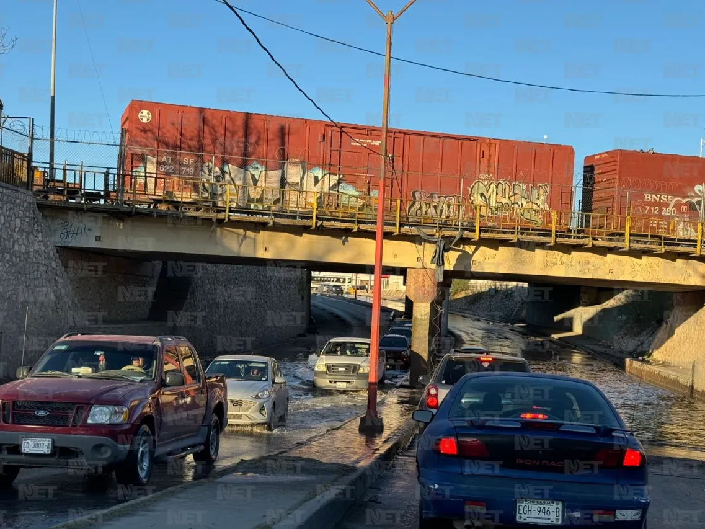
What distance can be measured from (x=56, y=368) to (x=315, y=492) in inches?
151

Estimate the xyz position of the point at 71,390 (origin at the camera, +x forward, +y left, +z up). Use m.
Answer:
(9.12, 3.04, -1.36)

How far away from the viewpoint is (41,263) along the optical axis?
24996 mm

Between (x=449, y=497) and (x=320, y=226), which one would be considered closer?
(x=449, y=497)

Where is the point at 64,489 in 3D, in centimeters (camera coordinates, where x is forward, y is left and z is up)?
(934, 320, -250)

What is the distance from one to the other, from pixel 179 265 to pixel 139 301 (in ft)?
11.6

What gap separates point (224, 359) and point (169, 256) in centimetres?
1182

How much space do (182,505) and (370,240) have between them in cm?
2297

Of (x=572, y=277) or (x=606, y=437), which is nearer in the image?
(x=606, y=437)

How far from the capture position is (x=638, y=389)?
3136 cm

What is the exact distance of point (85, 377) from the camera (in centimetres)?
980

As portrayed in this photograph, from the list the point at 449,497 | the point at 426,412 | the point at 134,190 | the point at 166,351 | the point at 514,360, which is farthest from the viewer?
the point at 134,190

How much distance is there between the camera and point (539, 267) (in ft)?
99.8

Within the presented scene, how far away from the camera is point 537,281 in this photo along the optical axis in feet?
110

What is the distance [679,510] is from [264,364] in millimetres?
10205

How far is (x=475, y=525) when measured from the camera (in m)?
6.65

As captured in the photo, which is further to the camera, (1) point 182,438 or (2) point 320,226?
(2) point 320,226

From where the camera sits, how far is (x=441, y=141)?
103ft

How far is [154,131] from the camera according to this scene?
29.0m

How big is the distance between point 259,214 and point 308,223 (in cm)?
212

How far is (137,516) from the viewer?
663 centimetres

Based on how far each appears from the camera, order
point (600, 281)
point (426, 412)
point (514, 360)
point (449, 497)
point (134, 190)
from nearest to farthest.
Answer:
1. point (449, 497)
2. point (426, 412)
3. point (514, 360)
4. point (134, 190)
5. point (600, 281)

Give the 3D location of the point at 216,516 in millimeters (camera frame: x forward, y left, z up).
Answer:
(6825, 1109, -2047)
